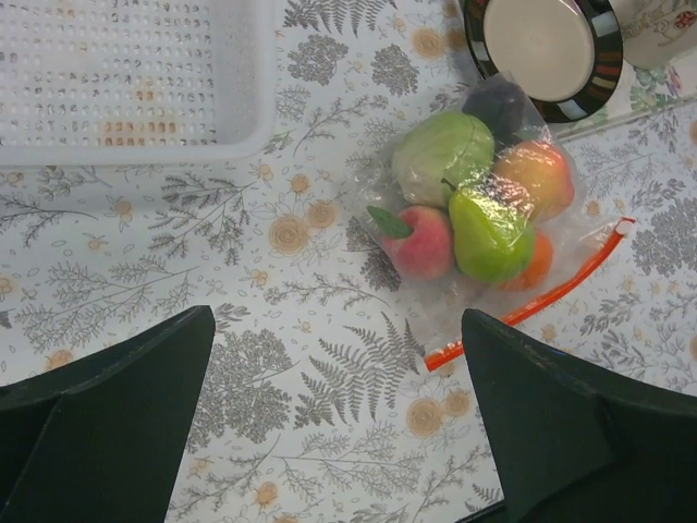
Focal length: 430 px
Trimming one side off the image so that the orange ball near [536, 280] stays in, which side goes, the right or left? left
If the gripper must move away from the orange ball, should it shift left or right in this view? left
